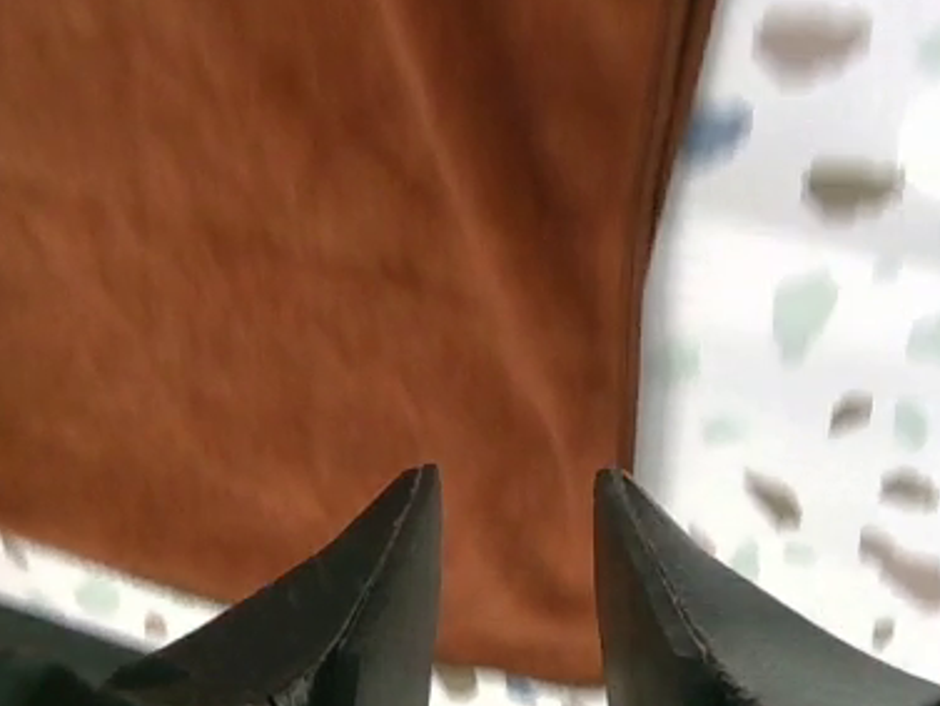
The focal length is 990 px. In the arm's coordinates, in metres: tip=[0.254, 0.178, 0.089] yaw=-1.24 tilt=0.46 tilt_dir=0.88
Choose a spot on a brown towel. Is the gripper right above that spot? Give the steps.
Brown towel: at (195, 123)
Where the gripper would land: (602, 298)
Offset right in the image ≈ -0.091 m
Offset up in the image ≈ 0.033 m
Image right, in the arm's axes = (cos(yaw), sin(yaw)) = (cos(-1.24), sin(-1.24)) = (0.325, -0.946)
Image up, in the arm's axes = (-sin(yaw), cos(yaw)) = (0.946, 0.325)
Move = offset right × image right + offset up × image up = -0.091 × (0.325, -0.946) + 0.033 × (0.946, 0.325) = (0.002, 0.097) m
Goal = tip + move = (0.254, 0.178) + (0.002, 0.097) = (0.256, 0.275) m
Length of the move = √(0.002² + 0.097²) = 0.097 m
Lined up (within 0.02 m)? 0.097 ≥ 0.02, so no
